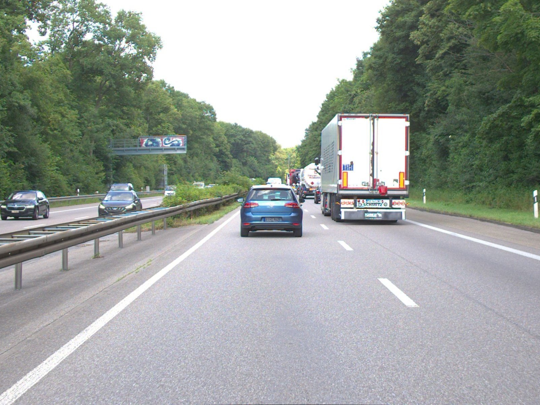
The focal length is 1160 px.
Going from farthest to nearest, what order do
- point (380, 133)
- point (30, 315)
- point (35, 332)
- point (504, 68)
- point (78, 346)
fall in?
point (504, 68), point (380, 133), point (30, 315), point (35, 332), point (78, 346)

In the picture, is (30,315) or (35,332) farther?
(30,315)

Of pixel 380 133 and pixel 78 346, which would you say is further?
pixel 380 133

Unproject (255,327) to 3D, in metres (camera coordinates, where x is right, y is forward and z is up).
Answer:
(-0.15, 12.01, -1.29)

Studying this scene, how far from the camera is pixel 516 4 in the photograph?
4412 cm

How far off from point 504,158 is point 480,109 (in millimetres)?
2951

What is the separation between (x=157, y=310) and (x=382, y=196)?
27.9 m

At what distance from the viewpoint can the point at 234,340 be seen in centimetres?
1112

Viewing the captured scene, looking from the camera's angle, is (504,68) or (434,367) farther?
(504,68)

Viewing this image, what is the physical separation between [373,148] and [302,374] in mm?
32005

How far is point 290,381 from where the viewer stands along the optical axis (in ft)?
28.9

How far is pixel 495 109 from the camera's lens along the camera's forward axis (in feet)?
209

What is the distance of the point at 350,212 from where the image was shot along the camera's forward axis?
141 feet

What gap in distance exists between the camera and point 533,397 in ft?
27.1

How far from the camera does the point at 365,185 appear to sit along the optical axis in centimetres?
4097

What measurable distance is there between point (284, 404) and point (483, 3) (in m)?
45.0

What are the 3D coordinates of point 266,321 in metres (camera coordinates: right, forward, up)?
(-0.04, 12.53, -1.28)

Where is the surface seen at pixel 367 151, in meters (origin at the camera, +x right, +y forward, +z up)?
(3.45, 40.84, 1.78)

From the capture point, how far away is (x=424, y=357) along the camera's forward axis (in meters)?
10.1

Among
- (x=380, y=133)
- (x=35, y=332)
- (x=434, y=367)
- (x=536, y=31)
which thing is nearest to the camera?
(x=434, y=367)

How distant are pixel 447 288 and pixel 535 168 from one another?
38876mm

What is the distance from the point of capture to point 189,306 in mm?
14095

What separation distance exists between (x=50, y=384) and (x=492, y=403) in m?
3.28
